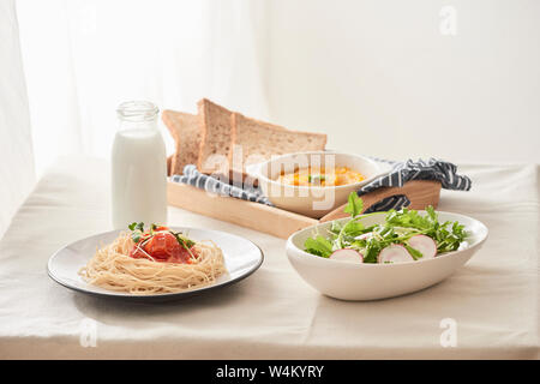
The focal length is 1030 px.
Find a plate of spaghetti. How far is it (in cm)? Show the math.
Position in the image: (155, 262)
Edges: (47, 267), (263, 257)
Span in the image = sqrt((263 - 47)**2 + (267 - 257)**2) = 216 px
Actual span ~ 25.4 cm
Distance = focal length * actual span / span in the image = 1030 * 25.4 / 216 = 121.1 cm
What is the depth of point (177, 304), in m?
1.166
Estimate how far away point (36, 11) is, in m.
1.888
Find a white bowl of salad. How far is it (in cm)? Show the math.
Position in the image: (383, 251)
Edges: (289, 261), (486, 237)
Span in the image = sqrt((486 - 289)**2 + (261 - 237)**2) = 198 px
Actual span ~ 22.2 cm
Distance = focal length * actual span / span in the image = 1030 * 22.2 / 198 = 115.5 cm
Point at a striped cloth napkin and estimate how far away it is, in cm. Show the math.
Position in the image: (382, 181)
Edges: (173, 181), (468, 179)
Span in the image = sqrt((468 - 173)**2 + (181 - 179)**2) = 295 px
Actual span ~ 42.3 cm
Distance = focal length * actual span / span in the image = 1030 * 42.3 / 295 = 147.7 cm
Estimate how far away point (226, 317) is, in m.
1.136
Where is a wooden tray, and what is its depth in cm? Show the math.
Position in the image: (282, 216)
Edges: (169, 204), (438, 199)
Span in the image = sqrt((438 - 169)**2 + (204 - 199)**2) = 269 px
Actual span ~ 38.2 cm
Distance = focal length * actual span / span in the image = 1030 * 38.2 / 269 = 146.3 cm
